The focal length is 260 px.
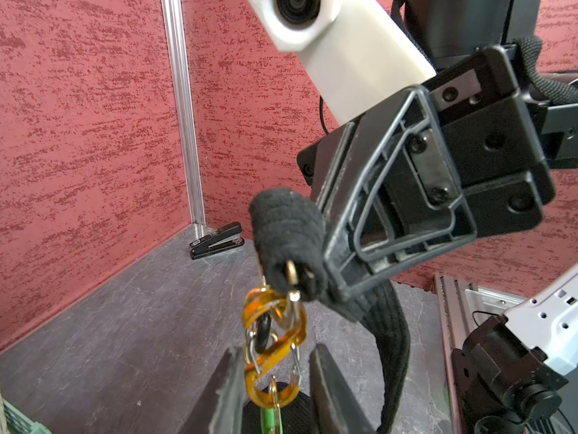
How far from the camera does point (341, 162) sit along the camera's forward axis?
10.4 centimetres

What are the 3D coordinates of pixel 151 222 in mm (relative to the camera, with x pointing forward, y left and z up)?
(737, 396, -13)

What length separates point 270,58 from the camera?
2.039 feet

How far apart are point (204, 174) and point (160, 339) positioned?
494 mm

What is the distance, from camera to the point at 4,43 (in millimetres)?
387

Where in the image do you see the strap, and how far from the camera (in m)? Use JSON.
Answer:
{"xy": [285, 235], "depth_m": 0.060}

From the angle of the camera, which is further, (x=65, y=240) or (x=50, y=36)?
(x=65, y=240)

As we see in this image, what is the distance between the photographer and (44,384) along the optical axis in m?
0.402

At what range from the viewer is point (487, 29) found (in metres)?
0.150

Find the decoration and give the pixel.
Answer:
(269, 357)

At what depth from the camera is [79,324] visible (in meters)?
0.498

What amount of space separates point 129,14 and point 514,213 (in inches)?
30.40

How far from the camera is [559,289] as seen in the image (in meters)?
0.326

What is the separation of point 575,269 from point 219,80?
75.8 centimetres

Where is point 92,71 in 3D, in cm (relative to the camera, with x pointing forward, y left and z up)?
(51.7, 41.0, 28.4)

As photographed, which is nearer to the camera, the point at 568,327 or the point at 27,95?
the point at 568,327

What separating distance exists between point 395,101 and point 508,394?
38.0 cm

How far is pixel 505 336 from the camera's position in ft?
1.155

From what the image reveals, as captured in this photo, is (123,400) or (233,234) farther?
(233,234)
